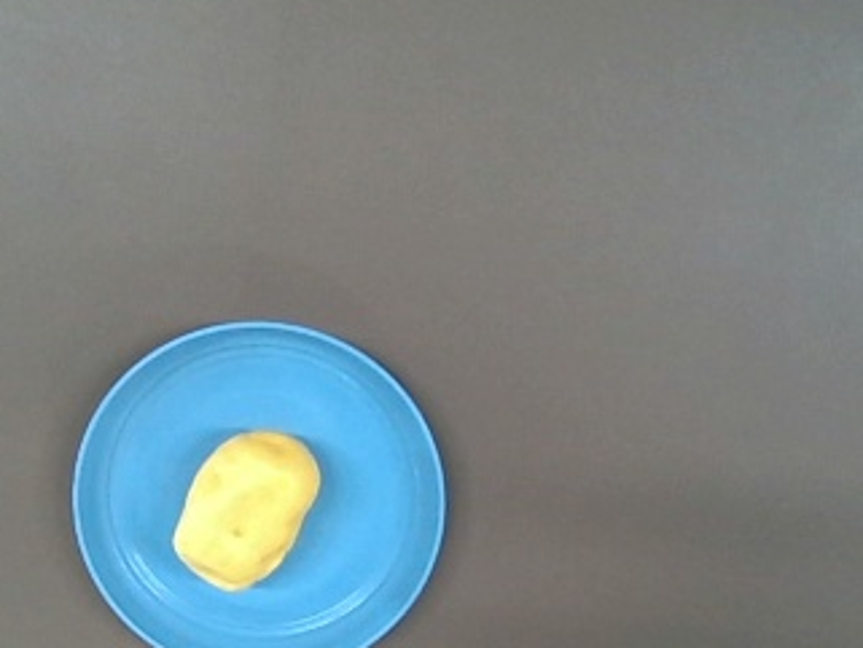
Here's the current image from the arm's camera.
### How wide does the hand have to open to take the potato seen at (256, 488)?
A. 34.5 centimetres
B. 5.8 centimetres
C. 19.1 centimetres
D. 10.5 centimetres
B.

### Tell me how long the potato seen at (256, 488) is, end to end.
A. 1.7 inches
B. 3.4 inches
B.

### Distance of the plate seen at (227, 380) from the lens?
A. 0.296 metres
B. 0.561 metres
B.

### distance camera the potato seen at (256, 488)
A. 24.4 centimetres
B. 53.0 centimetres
B.

